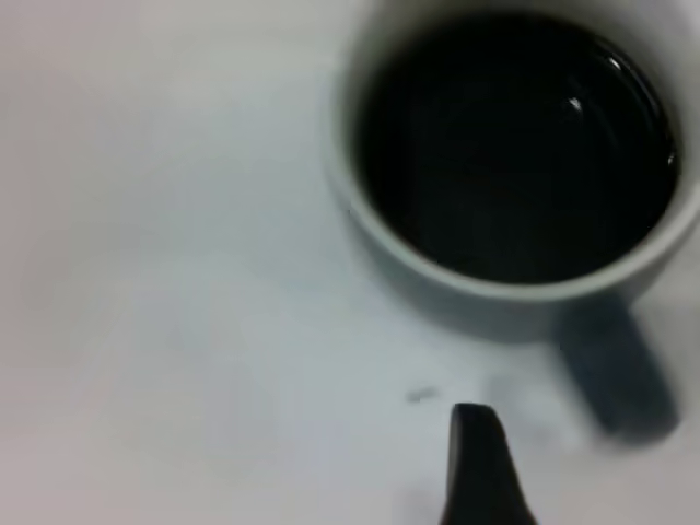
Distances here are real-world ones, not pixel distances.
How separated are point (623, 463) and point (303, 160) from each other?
0.512 feet

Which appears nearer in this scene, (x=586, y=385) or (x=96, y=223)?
(x=586, y=385)

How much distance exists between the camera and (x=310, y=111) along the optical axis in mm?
258

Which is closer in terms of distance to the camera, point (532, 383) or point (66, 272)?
point (532, 383)

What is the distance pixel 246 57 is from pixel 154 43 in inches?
1.55

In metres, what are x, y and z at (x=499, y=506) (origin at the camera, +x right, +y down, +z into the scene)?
(0.021, 0.032, 0.090)

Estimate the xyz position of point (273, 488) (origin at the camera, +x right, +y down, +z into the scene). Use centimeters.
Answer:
(-2.6, 8.1, 24.6)

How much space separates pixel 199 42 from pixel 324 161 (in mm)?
73

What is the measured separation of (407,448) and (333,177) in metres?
0.10

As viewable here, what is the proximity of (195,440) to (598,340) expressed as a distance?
5.90 inches

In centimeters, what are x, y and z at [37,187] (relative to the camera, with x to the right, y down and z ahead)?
(-12.4, -3.3, 27.2)

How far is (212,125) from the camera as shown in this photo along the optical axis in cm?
26.4

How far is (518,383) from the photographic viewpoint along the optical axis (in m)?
0.23

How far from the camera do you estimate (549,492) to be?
0.749 ft

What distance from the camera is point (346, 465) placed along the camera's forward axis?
24.2 centimetres

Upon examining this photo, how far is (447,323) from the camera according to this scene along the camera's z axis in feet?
0.78

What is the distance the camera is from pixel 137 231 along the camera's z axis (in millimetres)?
263

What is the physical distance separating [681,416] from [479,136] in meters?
0.12

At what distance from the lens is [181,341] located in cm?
25.5

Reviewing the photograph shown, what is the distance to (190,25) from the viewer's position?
270 mm
